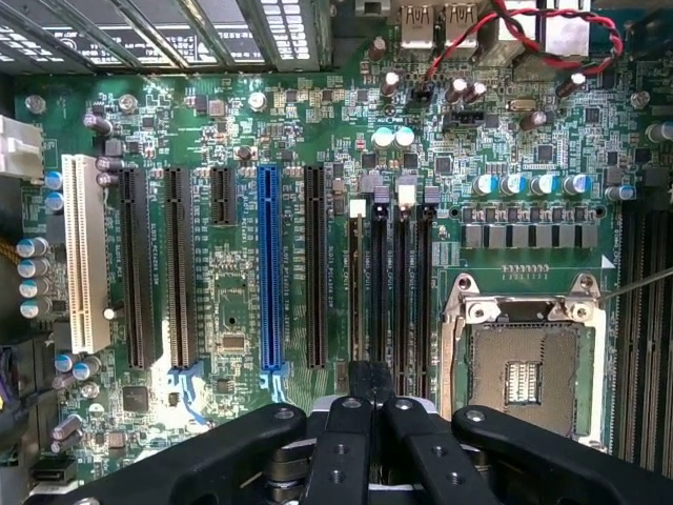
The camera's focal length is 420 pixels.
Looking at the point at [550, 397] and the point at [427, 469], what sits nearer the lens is the point at [427, 469].
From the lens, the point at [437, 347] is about 7.6 in away.
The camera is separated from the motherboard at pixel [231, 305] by 7.7 in.
